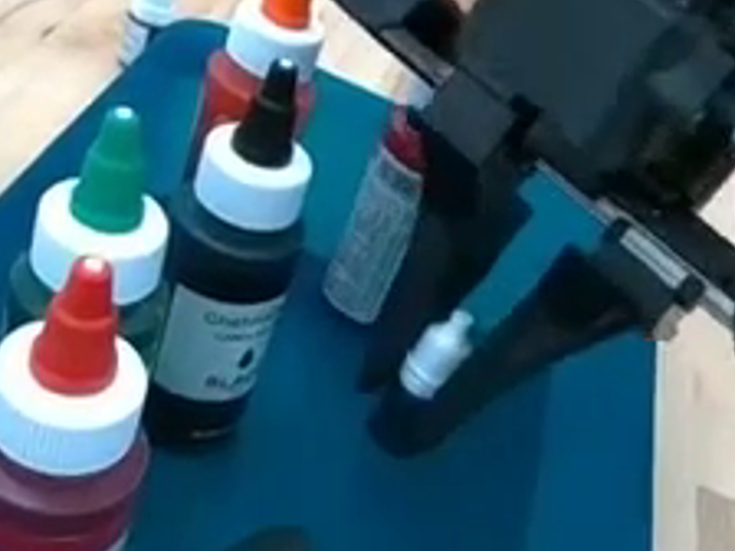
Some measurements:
1. Let me know the depth of the point at 224,480. I need it in m.
That's 0.318 m.
2. What is the distance between the camera and the point at 401,414 in m?
Close to 0.299 m.
3. Not the pixel distance, the real one: how far is the white cap at 434,359 from the point at 116,231 in m?
Roughly 0.098 m.
